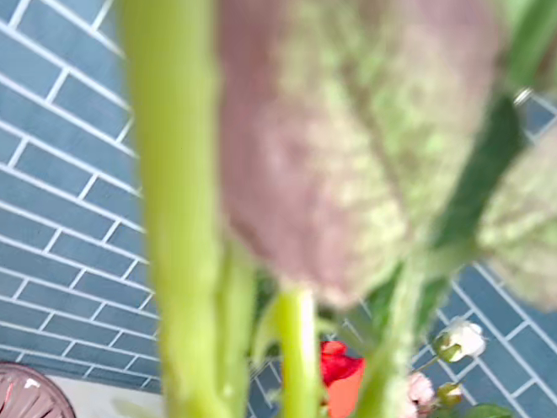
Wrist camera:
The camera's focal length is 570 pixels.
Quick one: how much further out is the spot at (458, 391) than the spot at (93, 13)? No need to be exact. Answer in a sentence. That's about 20 cm.
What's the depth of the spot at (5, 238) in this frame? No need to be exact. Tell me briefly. Maybe 65 cm.
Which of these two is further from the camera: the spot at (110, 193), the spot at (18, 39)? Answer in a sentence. The spot at (110, 193) is further.
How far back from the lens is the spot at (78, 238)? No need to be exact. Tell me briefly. Estimated at 71 cm.
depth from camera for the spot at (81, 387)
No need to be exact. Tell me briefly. Roughly 80 cm from the viewpoint.
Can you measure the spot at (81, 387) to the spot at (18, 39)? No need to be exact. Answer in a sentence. That's roughly 48 cm.
